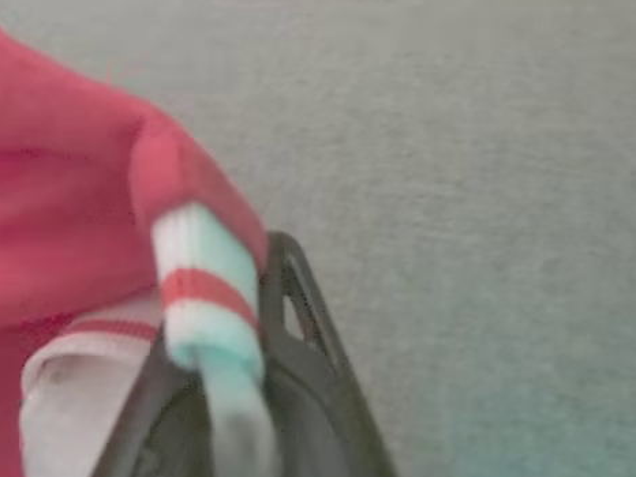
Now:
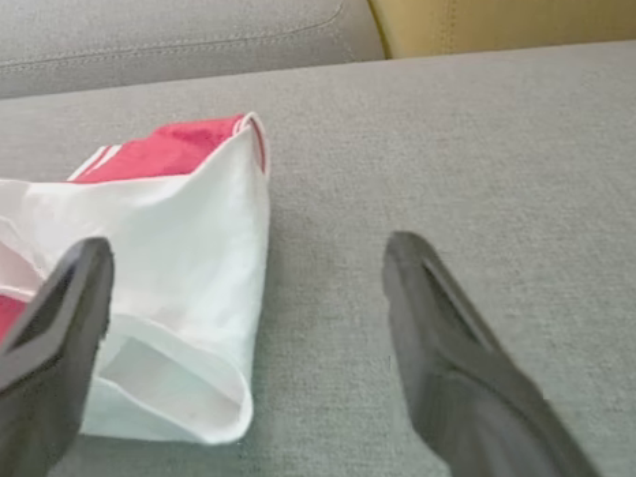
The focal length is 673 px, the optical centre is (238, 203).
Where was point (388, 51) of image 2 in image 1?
out of view
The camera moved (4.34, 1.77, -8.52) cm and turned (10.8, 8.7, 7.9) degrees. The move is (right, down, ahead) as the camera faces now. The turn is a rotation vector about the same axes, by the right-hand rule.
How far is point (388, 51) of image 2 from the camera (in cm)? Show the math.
Same point in image 1: out of view, so can't triangulate
Estimated depth ≈ 63.8 cm
